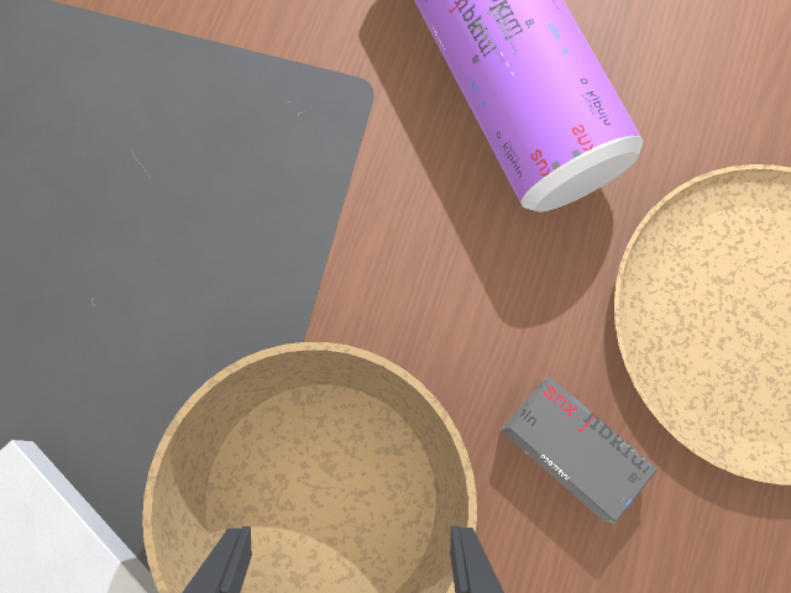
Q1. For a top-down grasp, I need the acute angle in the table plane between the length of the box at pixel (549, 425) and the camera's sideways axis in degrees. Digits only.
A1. 42

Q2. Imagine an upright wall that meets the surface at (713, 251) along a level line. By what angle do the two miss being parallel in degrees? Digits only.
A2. 90

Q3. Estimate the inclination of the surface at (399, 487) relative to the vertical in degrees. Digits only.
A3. 90

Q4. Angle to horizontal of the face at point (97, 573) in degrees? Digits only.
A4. 0

